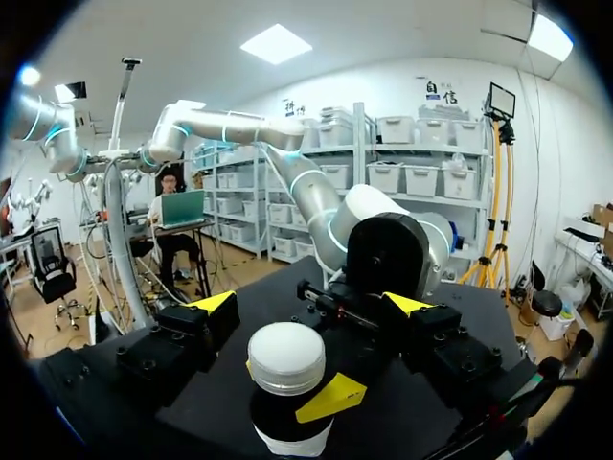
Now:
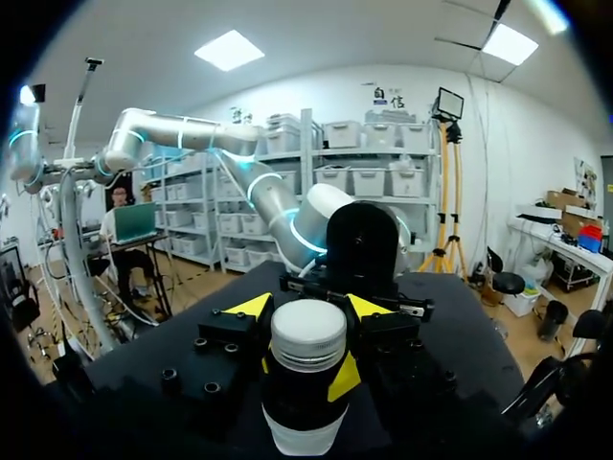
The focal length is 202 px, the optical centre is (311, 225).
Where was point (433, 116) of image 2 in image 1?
[486, 114]
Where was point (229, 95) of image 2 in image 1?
[280, 87]
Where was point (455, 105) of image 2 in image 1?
[507, 103]
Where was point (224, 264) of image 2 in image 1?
[271, 252]
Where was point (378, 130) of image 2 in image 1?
[432, 127]
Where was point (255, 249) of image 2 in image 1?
[303, 241]
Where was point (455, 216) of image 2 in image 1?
[504, 223]
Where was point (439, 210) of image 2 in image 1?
[489, 215]
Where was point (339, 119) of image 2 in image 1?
[392, 113]
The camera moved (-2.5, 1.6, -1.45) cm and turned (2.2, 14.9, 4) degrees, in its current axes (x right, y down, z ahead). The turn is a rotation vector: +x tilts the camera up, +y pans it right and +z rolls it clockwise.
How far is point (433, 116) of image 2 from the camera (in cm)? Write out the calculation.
Same point in image 1: (486, 114)
Lens distortion: too large to triangulate
Depth ≈ 117.1 cm
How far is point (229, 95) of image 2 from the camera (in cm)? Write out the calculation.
Same point in image 1: (280, 87)
Lens distortion: too large to triangulate
Depth ≈ 244.2 cm
